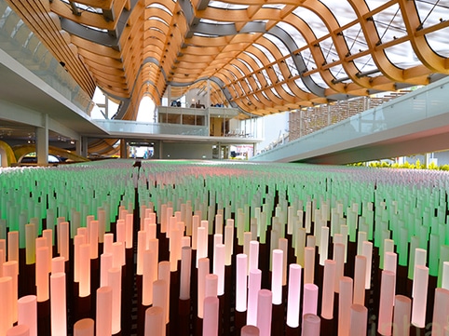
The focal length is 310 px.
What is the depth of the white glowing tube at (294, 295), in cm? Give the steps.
Edges: (295, 263), (292, 327)
Physical size ~ 27.4 cm
Apparent size = sqrt((295 - 292)**2 + (327 - 263)**2) = 64 px
Depth = focal length * physical size / apparent size = 310 * 27.4 / 64 = 132.7 cm
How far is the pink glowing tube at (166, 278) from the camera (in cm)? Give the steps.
Edges: (166, 260), (166, 324)
Physical size ~ 26.9 cm
Apparent size = 324 - 260 = 64 px
Depth = focal length * physical size / apparent size = 310 * 26.9 / 64 = 130.3 cm
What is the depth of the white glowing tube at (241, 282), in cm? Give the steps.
Edges: (241, 253), (241, 312)
Physical size ~ 26.4 cm
Apparent size = 312 - 253 = 59 px
Depth = focal length * physical size / apparent size = 310 * 26.4 / 59 = 138.7 cm
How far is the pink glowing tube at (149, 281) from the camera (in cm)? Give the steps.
Edges: (150, 249), (148, 305)
Physical size ~ 26.0 cm
Apparent size = sqrt((150 - 148)**2 + (305 - 249)**2) = 56 px
Depth = focal length * physical size / apparent size = 310 * 26.0 / 56 = 143.9 cm
